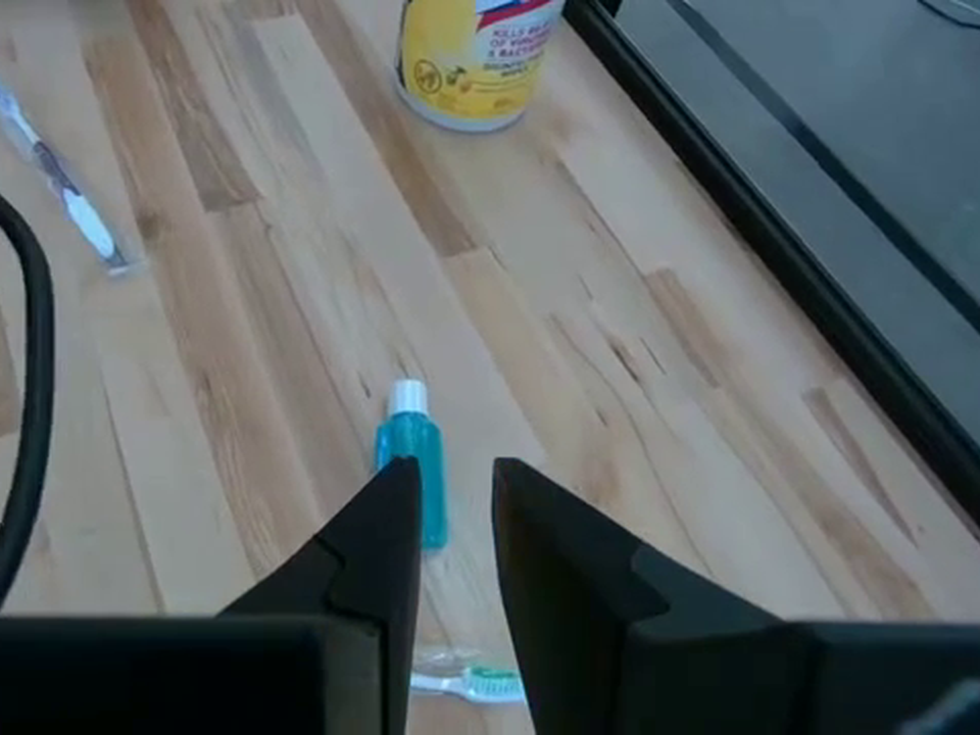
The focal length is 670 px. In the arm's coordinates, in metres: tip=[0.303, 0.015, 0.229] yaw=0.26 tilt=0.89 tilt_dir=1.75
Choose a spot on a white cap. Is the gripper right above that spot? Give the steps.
White cap: pixel (409, 401)
Going straight down, the gripper lands at: (363, 664)
Offset right in the picture ≈ 0.020 m
Offset up in the picture ≈ 0.131 m
Picture right, in the arm's axes = (cos(yaw), sin(yaw)) = (cos(0.26), sin(0.26)) = (0.966, 0.257)
Picture up, in the arm's axes = (-sin(yaw), cos(yaw)) = (-0.257, 0.966)
Move = offset right × picture right + offset up × picture up = 0.020 × (0.966, 0.257) + 0.131 × (-0.257, 0.966) = (-0.014, 0.132) m
New position = tip + move = (0.303, 0.015) + (-0.014, 0.132) = (0.289, 0.147) m
Length of the move = √((-0.014)² + 0.132²) = 0.133 m
Lined up (within 0.02 m)? 0.133 ≥ 0.02, so no
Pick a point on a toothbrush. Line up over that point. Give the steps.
Toothbrush: pixel (82, 215)
Going straight down, the gripper lands at: (363, 664)
Offset right in the picture ≈ -0.186 m
Offset up in the picture ≈ 0.257 m
Picture right, in the arm's axes = (cos(yaw), sin(yaw)) = (cos(0.26), sin(0.26)) = (0.966, 0.257)
Picture up, in the arm's axes = (-sin(yaw), cos(yaw)) = (-0.257, 0.966)
Move = offset right × picture right + offset up × picture up = -0.186 × (0.966, 0.257) + 0.257 × (-0.257, 0.966) = (-0.246, 0.200) m
New position = tip + move = (0.303, 0.015) + (-0.246, 0.200) = (0.057, 0.215) m
Length of the move = √((-0.246)² + 0.200²) = 0.317 m
Lined up already (within 0.02 m)? 0.317 ≥ 0.02, so no
